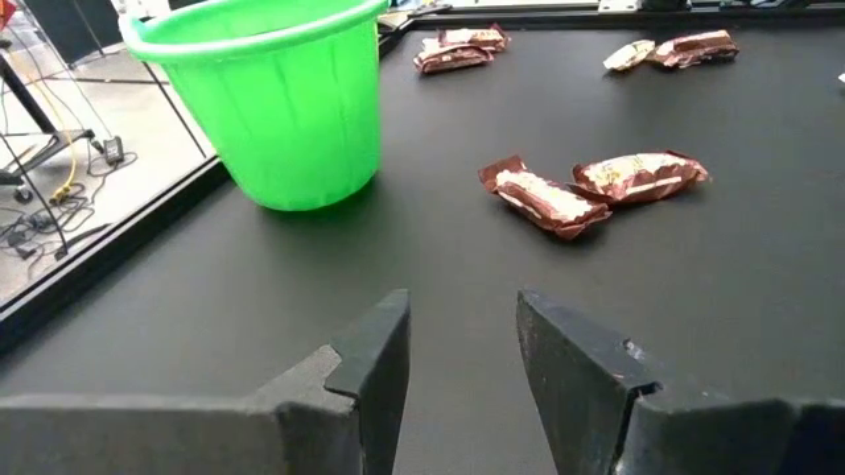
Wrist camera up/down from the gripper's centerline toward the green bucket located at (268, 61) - Up.
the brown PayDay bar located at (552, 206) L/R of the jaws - Right.
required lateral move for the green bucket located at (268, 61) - Left.
